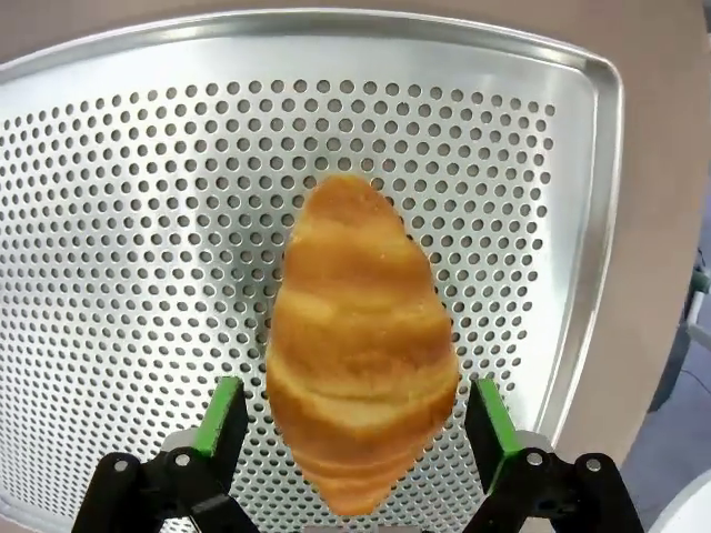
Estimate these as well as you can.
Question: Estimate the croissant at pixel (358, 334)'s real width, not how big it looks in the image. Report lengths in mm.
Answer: 63

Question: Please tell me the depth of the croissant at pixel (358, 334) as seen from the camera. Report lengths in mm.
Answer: 117

